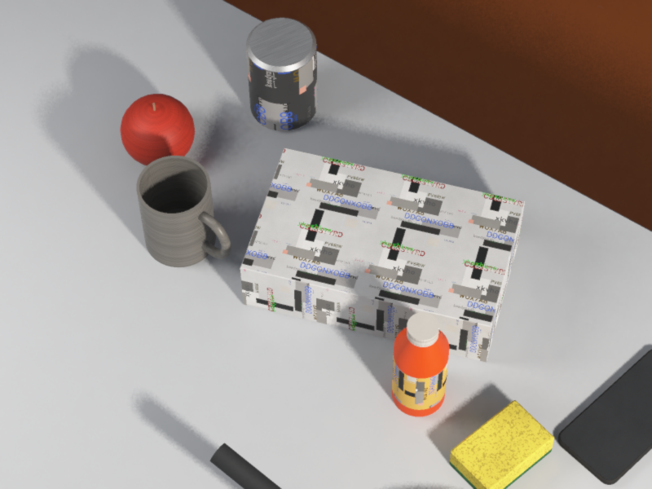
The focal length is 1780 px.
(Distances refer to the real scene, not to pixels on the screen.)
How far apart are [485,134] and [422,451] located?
1.333m

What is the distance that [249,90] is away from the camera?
1.918 meters

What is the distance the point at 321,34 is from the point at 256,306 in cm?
137.0

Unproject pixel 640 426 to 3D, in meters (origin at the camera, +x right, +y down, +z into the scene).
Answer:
(0.305, 0.177, 1.728)

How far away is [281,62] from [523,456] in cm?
48.3

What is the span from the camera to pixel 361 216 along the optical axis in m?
1.791

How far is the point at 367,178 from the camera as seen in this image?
5.962ft

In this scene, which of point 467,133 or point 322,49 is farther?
point 322,49

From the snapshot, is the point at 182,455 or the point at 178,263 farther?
the point at 178,263

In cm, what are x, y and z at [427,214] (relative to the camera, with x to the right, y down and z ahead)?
(10.2, -3.0, 179.2)

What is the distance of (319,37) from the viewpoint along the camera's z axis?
3108 mm

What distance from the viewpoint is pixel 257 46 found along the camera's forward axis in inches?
73.34

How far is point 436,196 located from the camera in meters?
1.804

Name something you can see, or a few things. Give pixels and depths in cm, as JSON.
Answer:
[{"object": "can", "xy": [282, 73], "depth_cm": 185.1}, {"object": "bottle", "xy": [420, 366], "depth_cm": 166.7}]

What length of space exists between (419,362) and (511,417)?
0.117 metres

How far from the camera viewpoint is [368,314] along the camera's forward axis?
1.765 m

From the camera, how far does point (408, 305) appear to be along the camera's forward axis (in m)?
1.733

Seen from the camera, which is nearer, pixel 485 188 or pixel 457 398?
pixel 457 398
